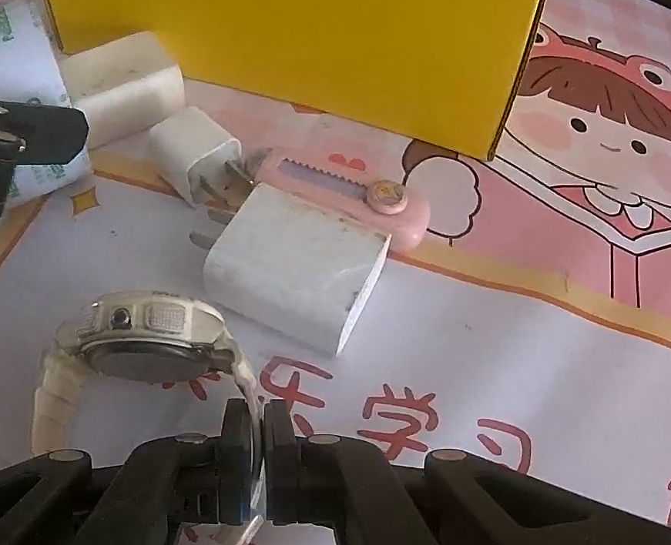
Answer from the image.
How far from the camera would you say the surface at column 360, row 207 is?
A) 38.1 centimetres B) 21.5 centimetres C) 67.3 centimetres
B
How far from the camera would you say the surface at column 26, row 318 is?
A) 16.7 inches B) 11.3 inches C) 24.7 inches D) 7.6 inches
D
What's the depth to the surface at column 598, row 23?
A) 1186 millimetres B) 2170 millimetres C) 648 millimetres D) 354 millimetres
D
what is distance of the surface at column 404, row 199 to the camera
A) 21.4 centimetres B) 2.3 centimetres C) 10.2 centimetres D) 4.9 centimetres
A
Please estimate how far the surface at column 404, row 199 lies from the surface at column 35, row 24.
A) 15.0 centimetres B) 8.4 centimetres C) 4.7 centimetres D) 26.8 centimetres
A
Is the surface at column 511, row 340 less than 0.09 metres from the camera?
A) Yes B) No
B
